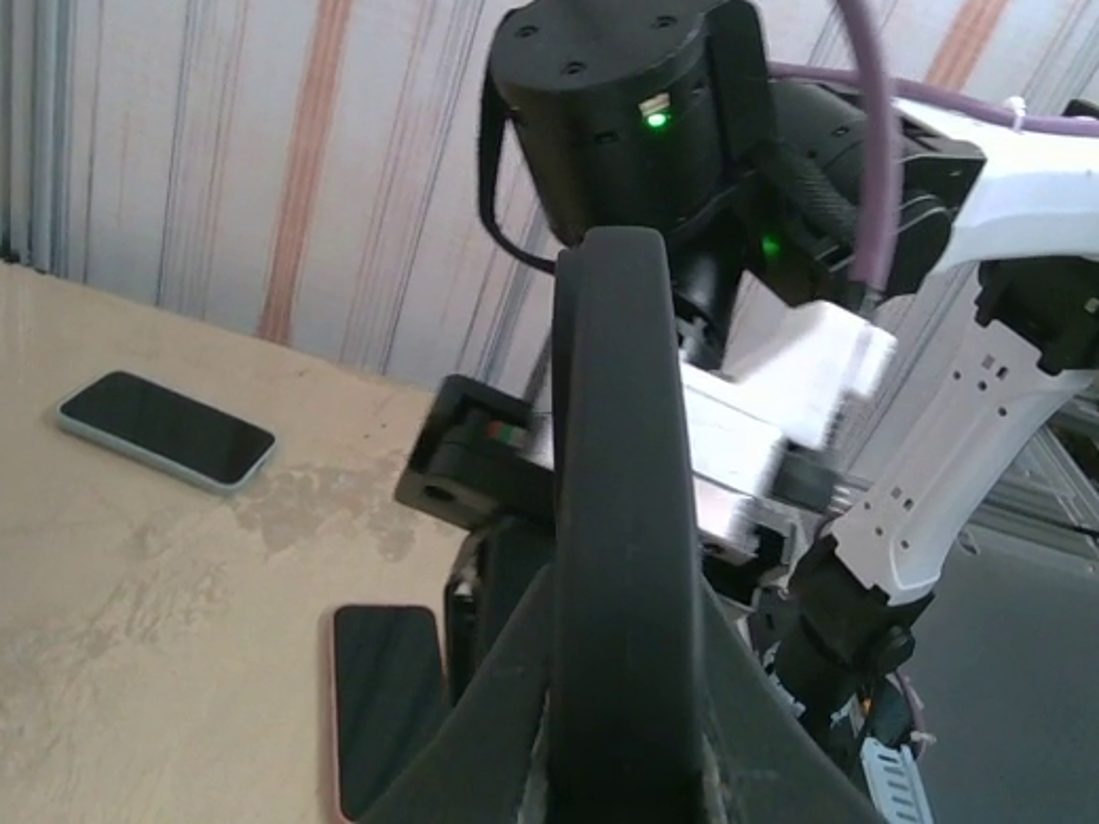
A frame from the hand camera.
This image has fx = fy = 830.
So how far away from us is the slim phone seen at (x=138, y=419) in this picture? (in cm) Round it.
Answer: 63 centimetres.
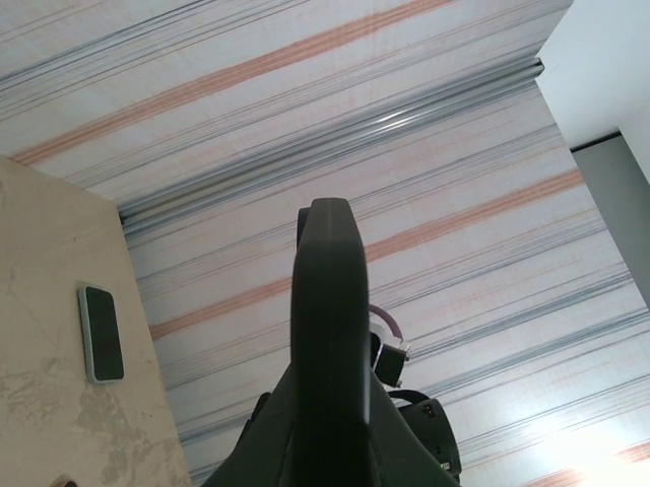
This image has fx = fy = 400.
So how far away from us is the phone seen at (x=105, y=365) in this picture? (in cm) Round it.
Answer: 59 centimetres.
